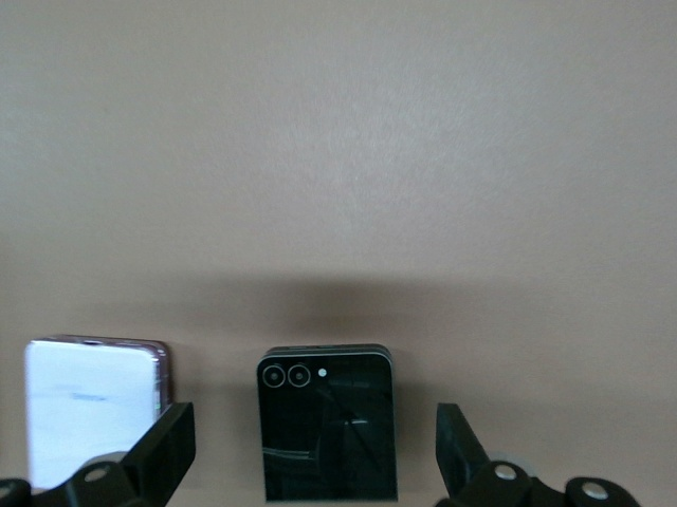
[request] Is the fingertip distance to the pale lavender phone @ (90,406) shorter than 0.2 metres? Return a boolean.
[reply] True
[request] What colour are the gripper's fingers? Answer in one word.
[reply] Black
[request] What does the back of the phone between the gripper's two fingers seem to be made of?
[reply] It seems to be made of shiny glass or glossy plastic.
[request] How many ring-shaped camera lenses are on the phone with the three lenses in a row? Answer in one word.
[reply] Two
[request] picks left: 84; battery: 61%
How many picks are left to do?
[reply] 84 picks
